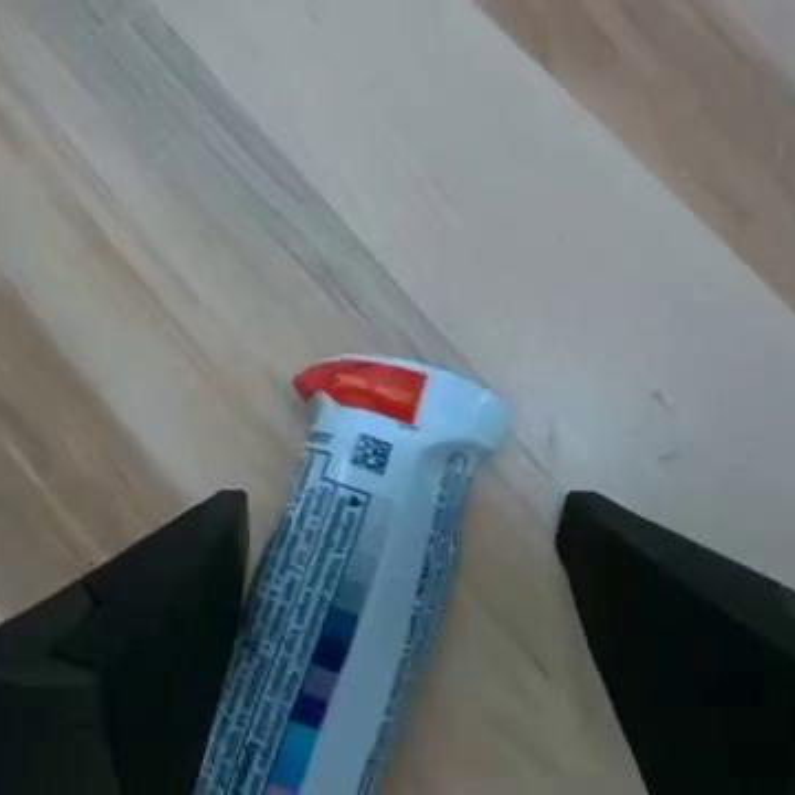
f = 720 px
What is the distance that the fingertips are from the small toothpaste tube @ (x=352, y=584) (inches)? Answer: 0.7 inches
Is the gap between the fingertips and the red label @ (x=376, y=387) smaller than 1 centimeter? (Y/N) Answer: N
